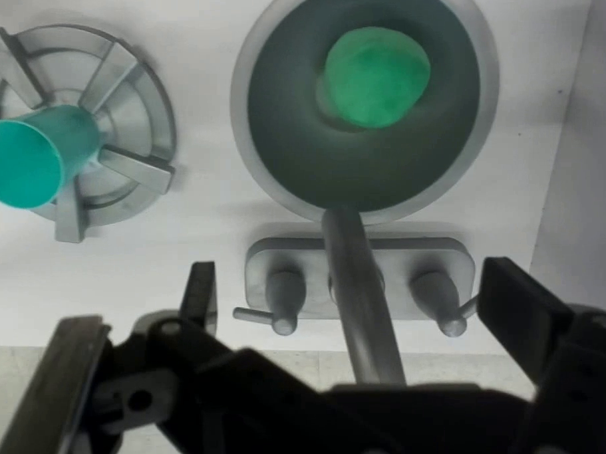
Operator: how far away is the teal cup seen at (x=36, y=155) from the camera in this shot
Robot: Approximately 28.2cm
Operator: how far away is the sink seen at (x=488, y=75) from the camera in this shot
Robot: Approximately 31.9cm
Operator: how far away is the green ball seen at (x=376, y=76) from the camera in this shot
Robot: Approximately 33.6cm
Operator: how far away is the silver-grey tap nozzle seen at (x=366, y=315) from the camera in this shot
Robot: Approximately 21.6cm
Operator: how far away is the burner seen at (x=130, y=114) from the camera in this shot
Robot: Approximately 32.4cm
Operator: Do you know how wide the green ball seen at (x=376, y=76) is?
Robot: Approximately 7.2cm
